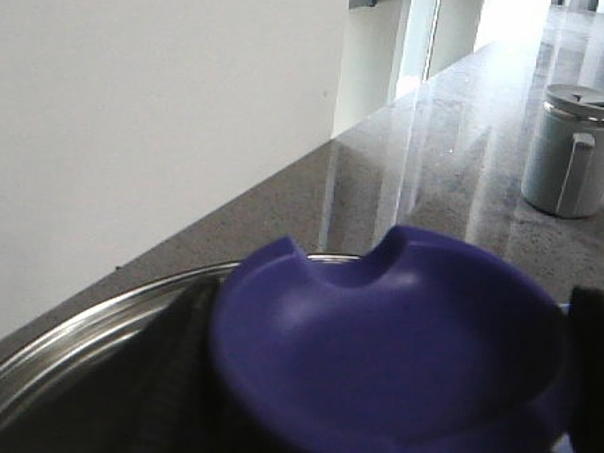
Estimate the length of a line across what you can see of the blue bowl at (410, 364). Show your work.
Real size ≈ 5.2 cm
Edge pixels: (214, 315), (575, 392)
Apparent size = √((575 − 214)² + (392 − 315)²) = 369 px
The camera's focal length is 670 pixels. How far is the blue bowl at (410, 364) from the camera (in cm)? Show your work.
Depth = focal length × real size / apparent size = 670 × 5.2 / 369 = 9.4 cm
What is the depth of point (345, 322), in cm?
10.6
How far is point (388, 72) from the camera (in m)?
1.68
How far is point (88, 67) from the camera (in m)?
0.41
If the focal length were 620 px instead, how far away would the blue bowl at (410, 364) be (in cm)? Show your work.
Depth = focal length × real size / apparent size = 620 × 5.2 / 369 = 8.7 cm
